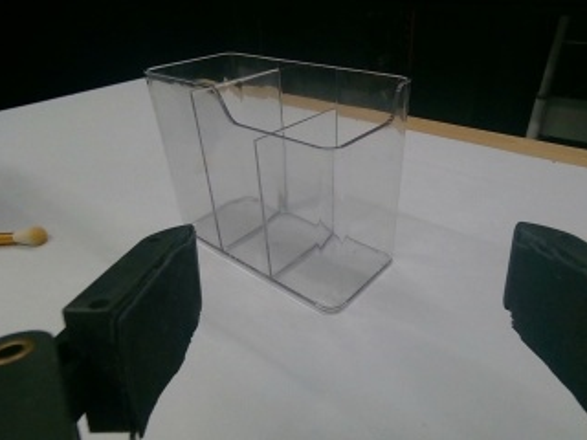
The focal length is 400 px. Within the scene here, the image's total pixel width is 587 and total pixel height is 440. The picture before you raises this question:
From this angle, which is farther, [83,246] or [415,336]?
[83,246]

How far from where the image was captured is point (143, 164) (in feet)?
1.176

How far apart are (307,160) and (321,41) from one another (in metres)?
1.532

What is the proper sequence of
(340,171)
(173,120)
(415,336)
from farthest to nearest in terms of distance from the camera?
(173,120) → (415,336) → (340,171)

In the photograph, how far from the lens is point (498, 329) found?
17.8cm

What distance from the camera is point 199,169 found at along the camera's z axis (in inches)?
8.46

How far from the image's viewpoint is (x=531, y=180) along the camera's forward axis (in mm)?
298

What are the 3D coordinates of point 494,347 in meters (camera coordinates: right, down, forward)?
(0.089, 0.056, 0.170)

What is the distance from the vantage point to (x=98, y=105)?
1.736 ft

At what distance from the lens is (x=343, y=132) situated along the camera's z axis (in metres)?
0.209

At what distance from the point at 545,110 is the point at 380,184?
1585 millimetres

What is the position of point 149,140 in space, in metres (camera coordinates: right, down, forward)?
(-0.145, -0.081, 0.412)

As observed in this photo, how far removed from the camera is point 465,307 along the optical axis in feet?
0.626

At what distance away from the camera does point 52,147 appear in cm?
40.6

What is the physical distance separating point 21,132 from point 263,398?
436 mm

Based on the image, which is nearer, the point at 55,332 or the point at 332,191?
the point at 332,191

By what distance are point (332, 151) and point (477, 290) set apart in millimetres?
116

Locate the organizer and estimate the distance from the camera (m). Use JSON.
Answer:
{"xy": [285, 175], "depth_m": 0.167}
